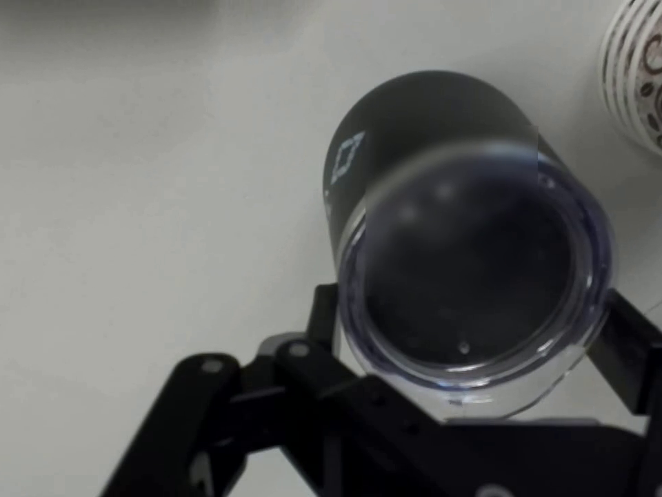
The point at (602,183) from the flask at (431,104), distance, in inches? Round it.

Approximately 6 inches.

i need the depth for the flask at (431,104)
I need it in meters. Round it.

I'd estimate 0.17 meters.

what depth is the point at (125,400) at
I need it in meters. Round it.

Its depth is about 0.32 meters.

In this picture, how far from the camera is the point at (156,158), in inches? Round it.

10 inches, roughly.

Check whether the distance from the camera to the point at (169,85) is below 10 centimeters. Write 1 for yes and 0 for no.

0

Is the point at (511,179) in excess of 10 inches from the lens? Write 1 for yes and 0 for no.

0

